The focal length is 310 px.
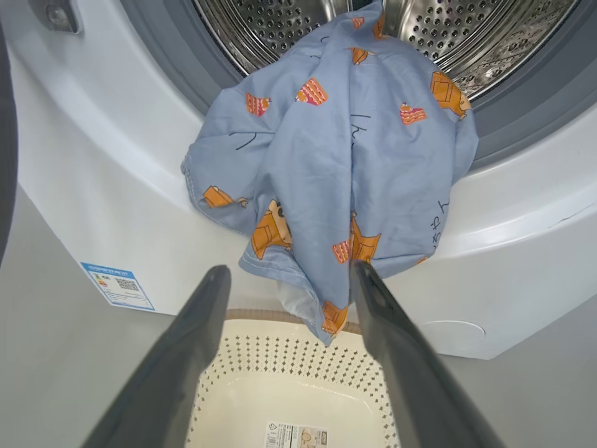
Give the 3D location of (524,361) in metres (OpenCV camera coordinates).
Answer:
(0.353, 0.215, 0.464)

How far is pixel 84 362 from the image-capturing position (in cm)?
42.0

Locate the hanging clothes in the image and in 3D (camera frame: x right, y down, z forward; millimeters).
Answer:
(337, 155), at (27, -46, 206)

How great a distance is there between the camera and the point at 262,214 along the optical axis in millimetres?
226

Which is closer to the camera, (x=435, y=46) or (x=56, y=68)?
(x=56, y=68)

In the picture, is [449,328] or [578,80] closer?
[578,80]

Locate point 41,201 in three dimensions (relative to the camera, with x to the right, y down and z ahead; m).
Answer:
(-0.239, -0.021, 0.275)

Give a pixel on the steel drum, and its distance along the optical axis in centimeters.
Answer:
(461,31), 44.4 centimeters

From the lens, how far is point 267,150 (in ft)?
0.68

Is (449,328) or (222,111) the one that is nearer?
(222,111)

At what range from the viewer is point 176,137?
9.13 inches

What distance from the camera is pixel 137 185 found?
248mm

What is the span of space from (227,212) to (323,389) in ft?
1.03

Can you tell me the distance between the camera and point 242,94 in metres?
0.21

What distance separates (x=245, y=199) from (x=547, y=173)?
0.23 meters

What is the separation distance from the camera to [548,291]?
0.31 metres

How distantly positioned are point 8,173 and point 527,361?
65.4cm

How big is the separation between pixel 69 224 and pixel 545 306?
0.51 m

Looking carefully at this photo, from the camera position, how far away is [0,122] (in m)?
0.16
